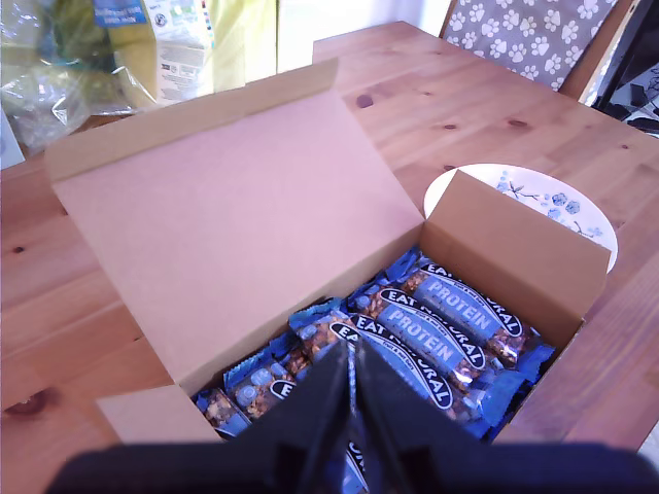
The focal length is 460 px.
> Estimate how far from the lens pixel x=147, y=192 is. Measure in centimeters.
about 29.3 centimeters
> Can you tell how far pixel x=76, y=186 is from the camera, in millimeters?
about 277 millimeters
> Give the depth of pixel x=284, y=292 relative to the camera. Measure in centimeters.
about 31.0 centimeters
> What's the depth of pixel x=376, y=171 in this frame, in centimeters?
about 38.5 centimeters
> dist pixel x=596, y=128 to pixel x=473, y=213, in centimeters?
about 48.6 centimeters
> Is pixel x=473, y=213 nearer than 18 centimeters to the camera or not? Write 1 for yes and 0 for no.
0
